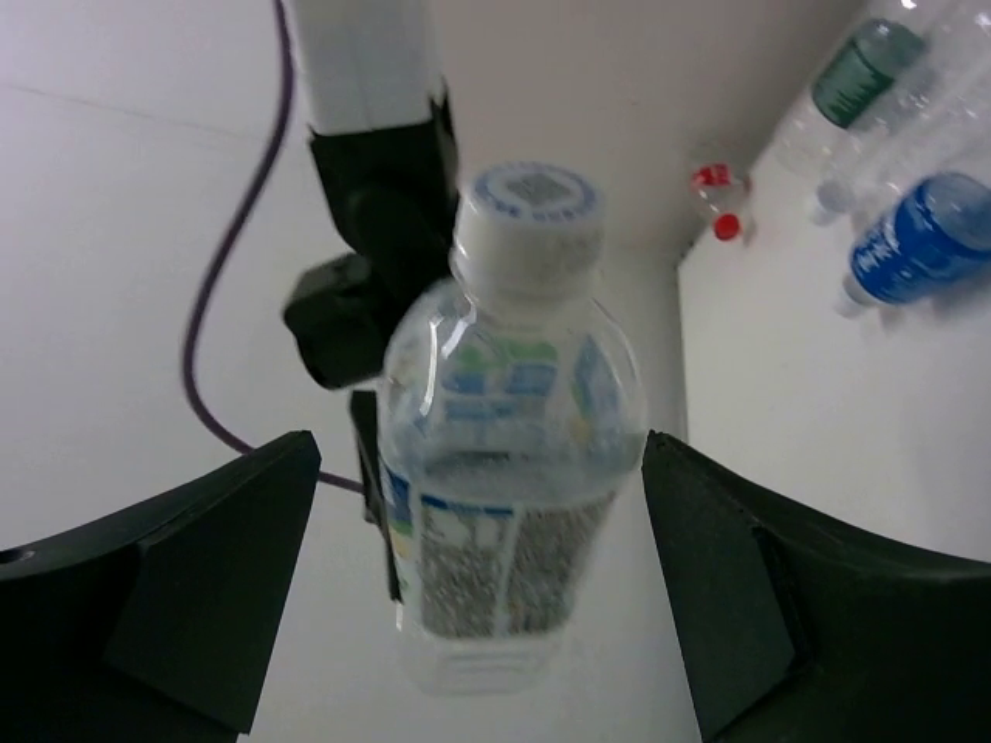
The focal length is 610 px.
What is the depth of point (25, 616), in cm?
6.2
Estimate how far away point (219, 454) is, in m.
0.710
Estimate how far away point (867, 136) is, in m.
0.528
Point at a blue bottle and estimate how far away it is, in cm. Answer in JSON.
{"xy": [922, 240], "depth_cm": 37.7}
